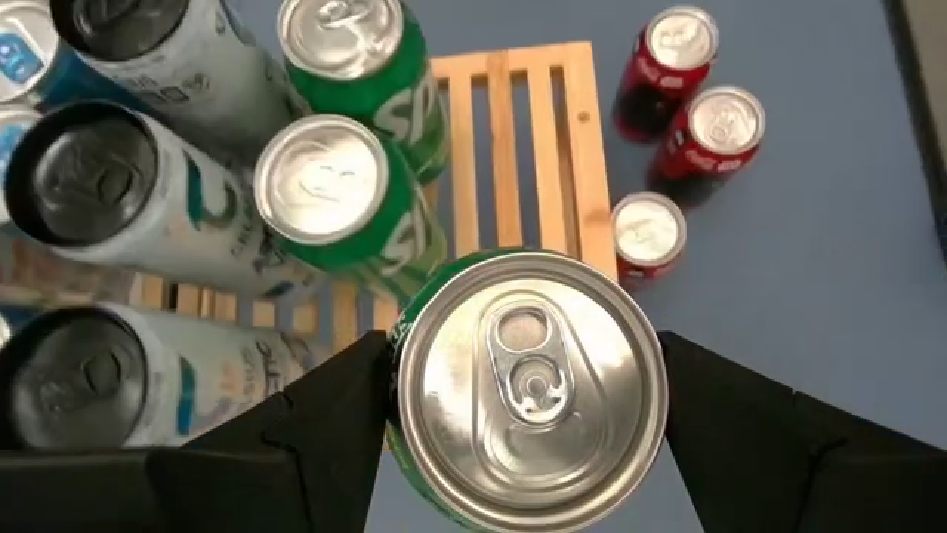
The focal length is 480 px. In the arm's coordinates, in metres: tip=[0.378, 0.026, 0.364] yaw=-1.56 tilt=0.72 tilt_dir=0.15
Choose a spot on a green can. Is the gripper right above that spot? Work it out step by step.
Green can: pixel (528, 393)
Where the gripper would land: (522, 355)
Error right in the image: about 0.002 m
Error up in the image: about -0.011 m
Image right, in the arm's axes = (cos(yaw), sin(yaw)) = (cos(-1.56), sin(-1.56)) = (0.011, -1.000)
Image up, in the arm's axes = (-sin(yaw), cos(yaw)) = (1.000, 0.011)
Move = error right * image right + error up * image up = 0.002 * (0.011, -1.000) + (-0.011) * (1.000, 0.011) = (-0.011, -0.002) m
Goal = tip + move = (0.378, 0.026) + (-0.011, -0.002) = (0.367, 0.024) m
Distance to move = sqrt((-0.011)^2 + (-0.002)^2) = 0.011 m
Lined up (within 0.02 m)? 0.011 < 0.02, so yes
